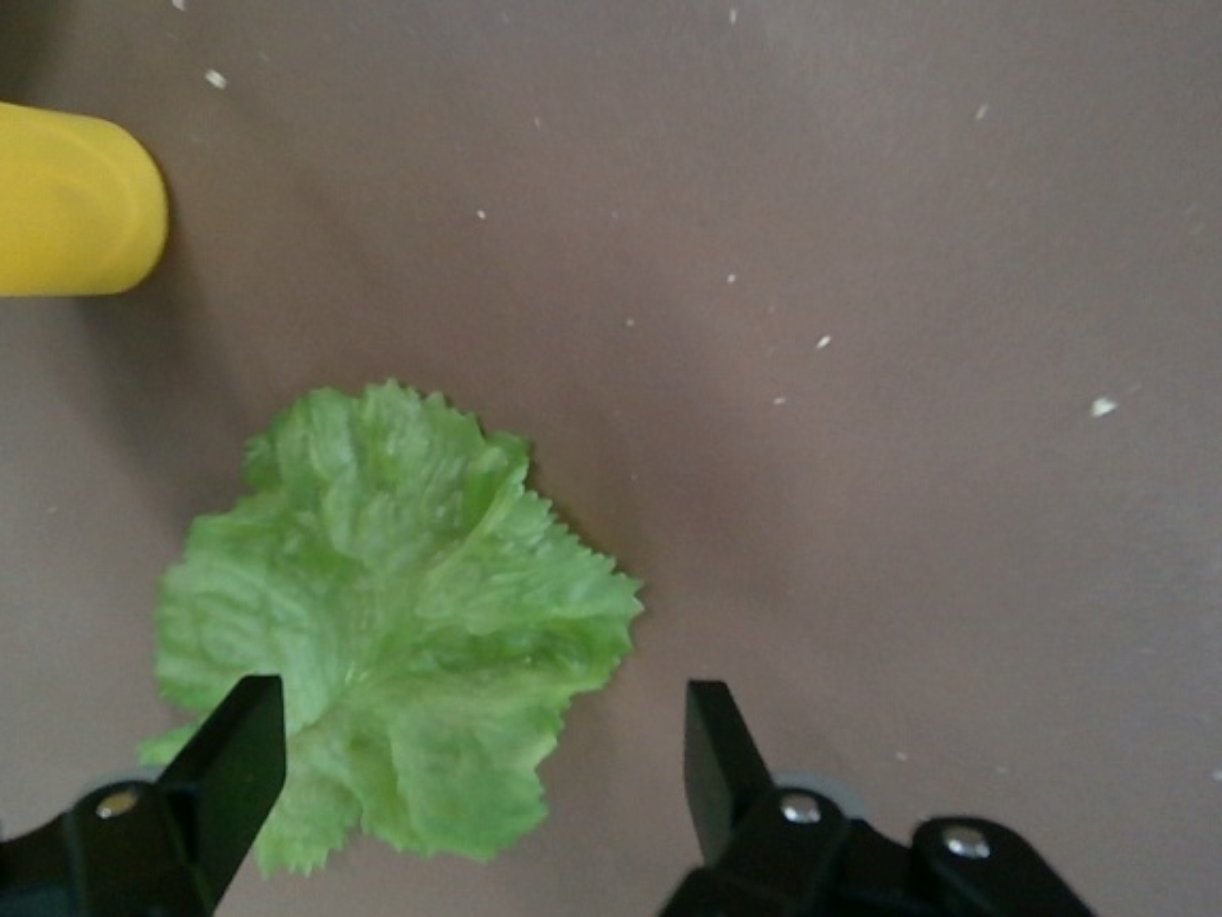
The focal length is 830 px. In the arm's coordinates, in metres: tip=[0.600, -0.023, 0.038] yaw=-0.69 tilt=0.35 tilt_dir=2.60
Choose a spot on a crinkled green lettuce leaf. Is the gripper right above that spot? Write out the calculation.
Crinkled green lettuce leaf: pixel (433, 619)
Going straight down, the gripper lands at: (543, 641)
Error right in the picture ≈ -0.028 m
Error up in the picture ≈ 0.003 m
Picture right, in the arm's axes = (cos(yaw), sin(yaw)) = (cos(-0.69), sin(-0.69)) = (0.771, -0.637)
Picture up, in the arm's axes = (-sin(yaw), cos(yaw)) = (0.637, 0.771)
Move = error right · picture right + error up · picture up = -0.028 · (0.771, -0.637) + 0.003 · (0.637, 0.771) = (-0.020, 0.020) m
Target = tip + move = (0.600, -0.023) + (-0.020, 0.020) = (0.580, -0.003) m
Distance to move = √((-0.020)² + 0.020²) = 0.028 m
Lined up (within 0.02 m)? 0.028 ≥ 0.02, so no
